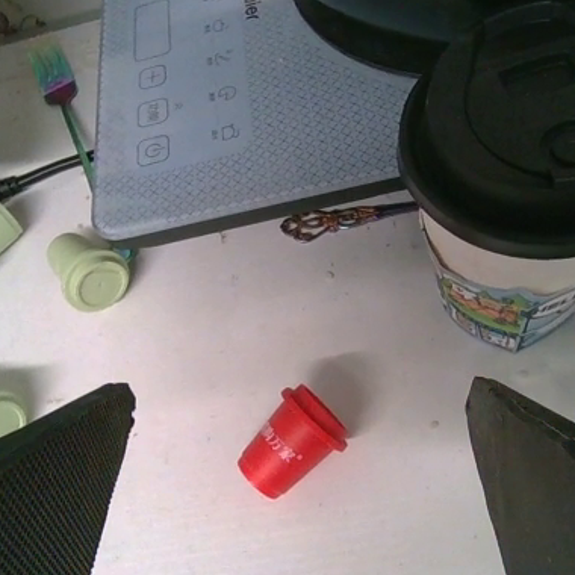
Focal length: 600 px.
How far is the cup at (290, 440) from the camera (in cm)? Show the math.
True size ≈ 4.5 cm
Opposite edges: (248, 480), (326, 408)
Size in pixels = √((326 - 248)² + (480 - 408)²) = 106 px
Depth = focal length × true size / size in pixels = 600 × 4.5 / 106 = 25.5 cm
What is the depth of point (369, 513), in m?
0.255
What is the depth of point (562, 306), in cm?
22.7
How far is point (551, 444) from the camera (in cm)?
10.0
